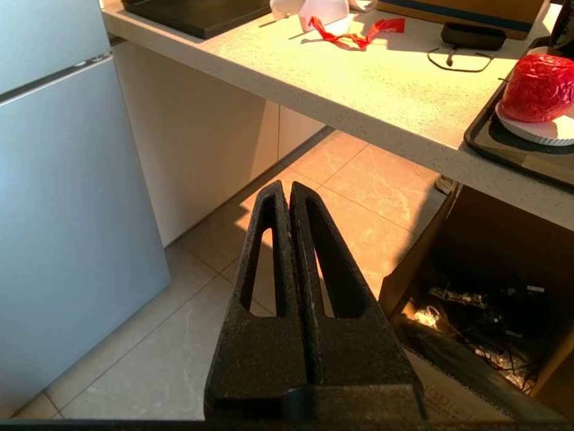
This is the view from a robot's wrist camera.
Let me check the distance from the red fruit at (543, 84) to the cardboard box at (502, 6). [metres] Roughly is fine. Around 0.30 metres, point to point.
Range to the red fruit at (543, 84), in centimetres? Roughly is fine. Close to 44 centimetres.
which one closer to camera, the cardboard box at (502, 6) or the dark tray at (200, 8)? Going with the cardboard box.
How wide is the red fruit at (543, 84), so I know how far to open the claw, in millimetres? It measures about 73 millimetres.
